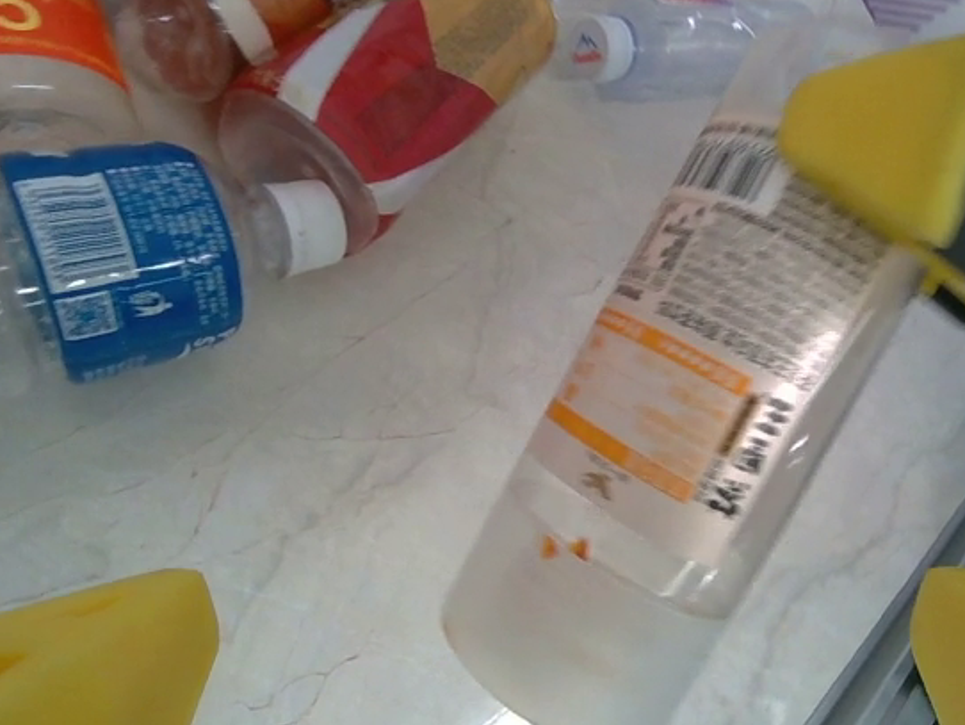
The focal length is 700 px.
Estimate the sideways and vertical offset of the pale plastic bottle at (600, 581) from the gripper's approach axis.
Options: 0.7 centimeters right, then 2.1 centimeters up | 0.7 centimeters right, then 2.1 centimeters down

0.7 centimeters right, then 2.1 centimeters down

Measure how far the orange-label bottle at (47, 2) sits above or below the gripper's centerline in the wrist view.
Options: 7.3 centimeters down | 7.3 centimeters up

7.3 centimeters up

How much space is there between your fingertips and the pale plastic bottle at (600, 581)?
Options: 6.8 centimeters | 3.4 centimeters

3.4 centimeters

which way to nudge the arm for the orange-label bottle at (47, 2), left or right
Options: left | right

left

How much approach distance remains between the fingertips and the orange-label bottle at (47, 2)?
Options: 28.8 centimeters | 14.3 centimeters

14.3 centimeters

